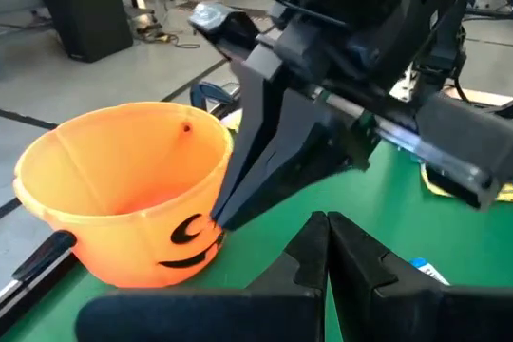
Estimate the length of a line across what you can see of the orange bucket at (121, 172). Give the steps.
Real size ≈ 18.5 cm
Edge pixels: (109, 283), (129, 104)
Size in the image = √((129 − 109)² + (283 − 104)²) = 180 px
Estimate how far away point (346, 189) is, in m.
0.447
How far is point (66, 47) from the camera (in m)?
2.904
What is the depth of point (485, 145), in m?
0.094
